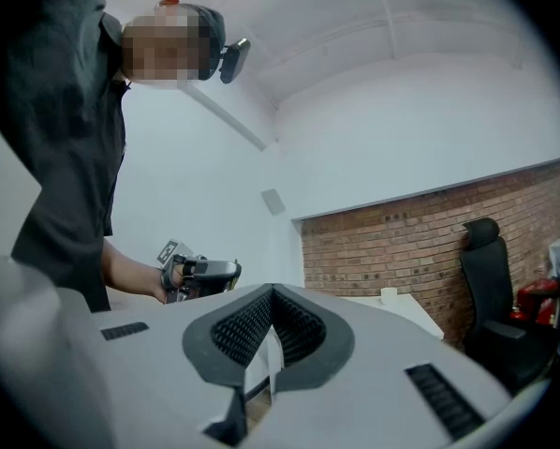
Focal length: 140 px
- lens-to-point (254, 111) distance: 1.208 m.
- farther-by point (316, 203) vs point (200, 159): 0.369 m.
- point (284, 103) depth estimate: 1.562 m.
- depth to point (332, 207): 1.031 m.
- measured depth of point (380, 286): 0.863 m.
